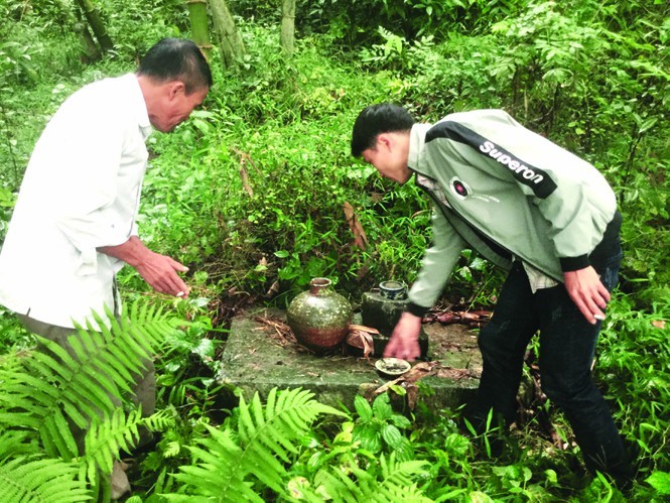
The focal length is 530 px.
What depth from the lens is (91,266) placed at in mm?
2232

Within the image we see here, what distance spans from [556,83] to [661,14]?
2.79ft

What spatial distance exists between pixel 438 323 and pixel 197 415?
182 cm

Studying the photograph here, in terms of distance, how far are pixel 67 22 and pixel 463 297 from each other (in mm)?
7850

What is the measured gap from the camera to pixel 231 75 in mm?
6285

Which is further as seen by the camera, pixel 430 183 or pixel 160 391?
pixel 160 391

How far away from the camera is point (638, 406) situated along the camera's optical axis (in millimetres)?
2971

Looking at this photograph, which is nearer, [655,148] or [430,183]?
[430,183]

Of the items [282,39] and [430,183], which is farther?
[282,39]

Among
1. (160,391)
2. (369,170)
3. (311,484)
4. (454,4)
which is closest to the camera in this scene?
(311,484)

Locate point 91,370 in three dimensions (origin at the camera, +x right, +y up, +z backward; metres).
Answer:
(-0.85, -0.41, -1.85)

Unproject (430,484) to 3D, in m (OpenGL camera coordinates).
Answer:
(0.45, -1.11, -2.53)

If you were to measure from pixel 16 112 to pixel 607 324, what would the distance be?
597cm

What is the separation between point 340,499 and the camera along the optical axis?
160 centimetres

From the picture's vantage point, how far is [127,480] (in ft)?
8.35

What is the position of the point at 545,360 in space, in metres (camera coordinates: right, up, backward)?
(0.95, -0.49, -2.41)

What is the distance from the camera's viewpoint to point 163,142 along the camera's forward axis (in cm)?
579

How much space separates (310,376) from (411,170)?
1.40 metres

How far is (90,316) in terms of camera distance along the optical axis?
90.1 inches

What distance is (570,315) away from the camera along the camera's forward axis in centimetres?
230

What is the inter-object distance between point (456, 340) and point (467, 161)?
5.67ft

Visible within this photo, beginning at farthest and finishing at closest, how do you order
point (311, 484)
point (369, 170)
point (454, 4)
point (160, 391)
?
1. point (454, 4)
2. point (369, 170)
3. point (160, 391)
4. point (311, 484)

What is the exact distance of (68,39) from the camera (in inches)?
335
